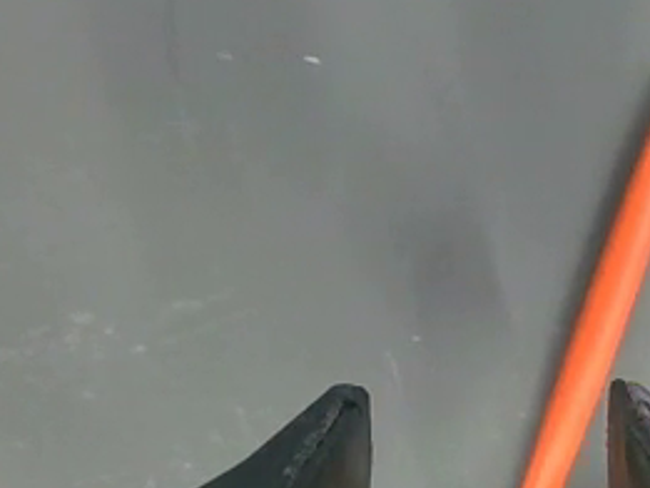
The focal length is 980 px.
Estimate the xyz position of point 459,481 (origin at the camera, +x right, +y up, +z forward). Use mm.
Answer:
(26, -46, 185)

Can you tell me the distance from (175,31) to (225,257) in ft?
0.129

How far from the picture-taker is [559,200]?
16.9cm

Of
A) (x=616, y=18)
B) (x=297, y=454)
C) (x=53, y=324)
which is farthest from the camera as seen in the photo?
(x=53, y=324)

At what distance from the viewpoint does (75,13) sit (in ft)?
0.552

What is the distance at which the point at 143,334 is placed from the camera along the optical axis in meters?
0.182

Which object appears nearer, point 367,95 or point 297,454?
point 297,454

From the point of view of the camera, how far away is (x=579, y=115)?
0.541ft

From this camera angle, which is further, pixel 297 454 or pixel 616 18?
pixel 616 18

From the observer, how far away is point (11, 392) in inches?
7.39

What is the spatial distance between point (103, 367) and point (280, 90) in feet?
0.199

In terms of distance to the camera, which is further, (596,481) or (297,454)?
(596,481)

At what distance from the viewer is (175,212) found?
0.176 m

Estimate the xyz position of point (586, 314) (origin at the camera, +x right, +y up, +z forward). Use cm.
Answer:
(4.8, -1.3, 17.3)

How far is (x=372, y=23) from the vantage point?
0.164m

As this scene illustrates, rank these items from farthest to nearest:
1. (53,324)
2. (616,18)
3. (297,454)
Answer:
(53,324) > (616,18) > (297,454)

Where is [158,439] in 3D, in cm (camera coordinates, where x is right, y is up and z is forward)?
(-3.1, -3.7, 18.8)

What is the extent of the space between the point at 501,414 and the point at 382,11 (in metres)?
0.077

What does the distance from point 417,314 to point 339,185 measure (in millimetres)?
27

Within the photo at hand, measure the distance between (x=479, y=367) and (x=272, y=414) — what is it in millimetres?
40

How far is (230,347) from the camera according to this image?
0.182m

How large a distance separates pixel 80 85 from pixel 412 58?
56 mm

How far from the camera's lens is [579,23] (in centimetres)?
16.1
